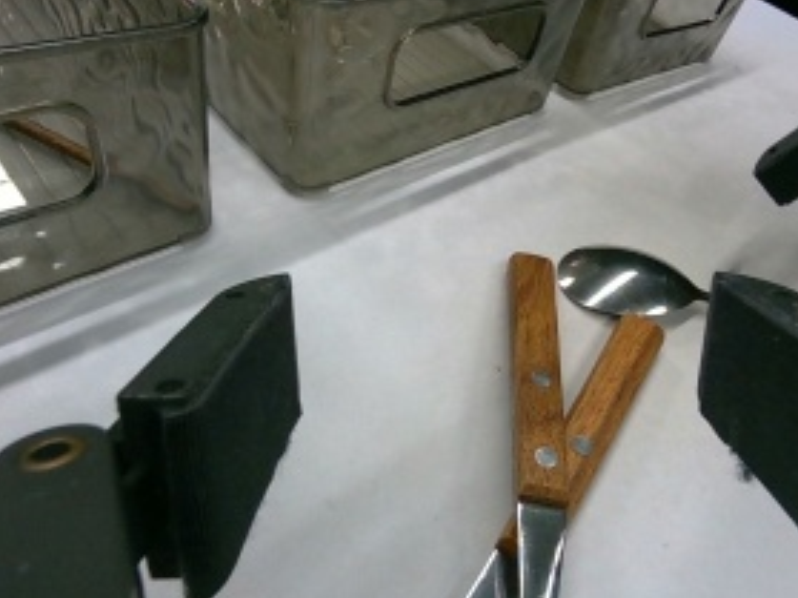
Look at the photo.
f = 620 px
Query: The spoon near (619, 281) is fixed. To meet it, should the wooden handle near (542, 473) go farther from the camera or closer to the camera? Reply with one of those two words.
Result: farther
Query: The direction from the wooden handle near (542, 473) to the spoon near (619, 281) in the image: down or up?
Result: up
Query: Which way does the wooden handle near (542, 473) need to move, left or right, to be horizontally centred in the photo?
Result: left
